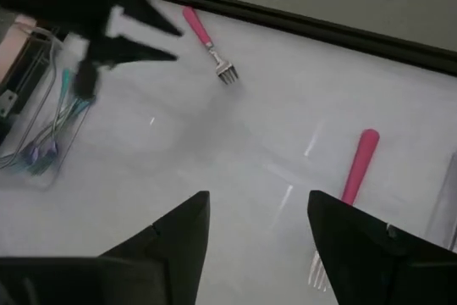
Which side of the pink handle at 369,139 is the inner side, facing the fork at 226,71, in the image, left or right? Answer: left
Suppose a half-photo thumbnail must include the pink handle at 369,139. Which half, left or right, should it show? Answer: right
